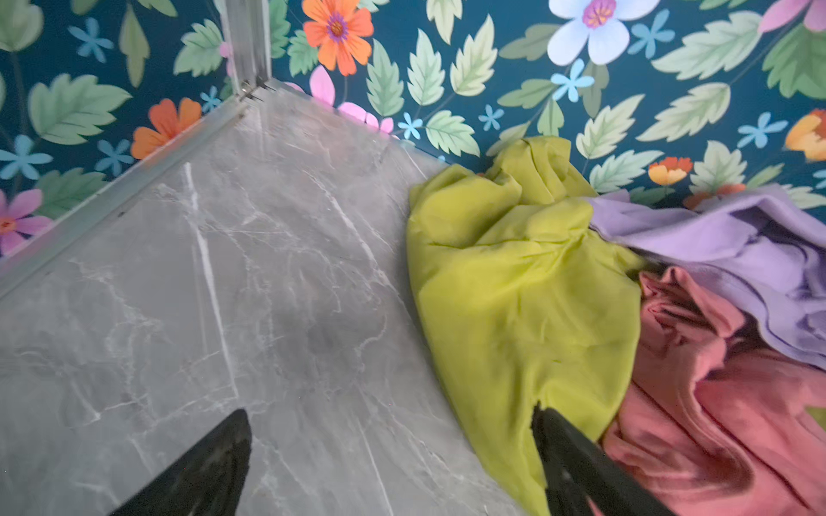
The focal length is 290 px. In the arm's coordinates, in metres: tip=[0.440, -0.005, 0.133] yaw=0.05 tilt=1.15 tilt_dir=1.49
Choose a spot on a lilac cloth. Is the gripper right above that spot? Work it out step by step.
Lilac cloth: at (729, 237)
Going straight down, the gripper lands at: (342, 463)
Error right in the image ≈ 0.280 m
Error up in the image ≈ 0.136 m
Image right, in the arm's axes = (cos(yaw), sin(yaw)) = (cos(0.05), sin(0.05)) = (0.999, 0.050)
Image up, in the arm's axes = (-sin(yaw), cos(yaw)) = (-0.050, 0.999)
Move = error right × image right + error up × image up = 0.280 × (0.999, 0.050) + 0.136 × (-0.050, 0.999) = (0.273, 0.150) m
Target = tip + move = (0.440, -0.005) + (0.273, 0.150) = (0.713, 0.145) m
Length of the move = √(0.273² + 0.150²) = 0.311 m
Lined up (within 0.02 m)? 0.311 ≥ 0.02, so no
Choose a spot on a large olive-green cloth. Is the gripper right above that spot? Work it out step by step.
Large olive-green cloth: at (526, 291)
Going straight down, the gripper lands at: (342, 463)
Error right in the image ≈ 0.133 m
Error up in the image ≈ 0.109 m
Image right, in the arm's axes = (cos(yaw), sin(yaw)) = (cos(0.05), sin(0.05)) = (0.999, 0.050)
Image up, in the arm's axes = (-sin(yaw), cos(yaw)) = (-0.050, 0.999)
Move = error right × image right + error up × image up = 0.133 × (0.999, 0.050) + 0.109 × (-0.050, 0.999) = (0.127, 0.116) m
Target = tip + move = (0.440, -0.005) + (0.127, 0.116) = (0.567, 0.111) m
Length of the move = √(0.127² + 0.116²) = 0.172 m
Lined up (within 0.02 m)? 0.172 ≥ 0.02, so no
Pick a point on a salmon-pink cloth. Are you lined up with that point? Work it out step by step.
Salmon-pink cloth: at (712, 434)
Going straight down, the gripper lands at: (342, 463)
Error right in the image ≈ 0.192 m
Error up in the image ≈ 0.007 m
Image right, in the arm's axes = (cos(yaw), sin(yaw)) = (cos(0.05), sin(0.05)) = (0.999, 0.050)
Image up, in the arm's axes = (-sin(yaw), cos(yaw)) = (-0.050, 0.999)
Move = error right × image right + error up × image up = 0.192 × (0.999, 0.050) + 0.007 × (-0.050, 0.999) = (0.191, 0.017) m
Target = tip + move = (0.440, -0.005) + (0.191, 0.017) = (0.631, 0.012) m
Length of the move = √(0.191² + 0.017²) = 0.192 m
Lined up (within 0.02 m)? 0.192 ≥ 0.02, so no
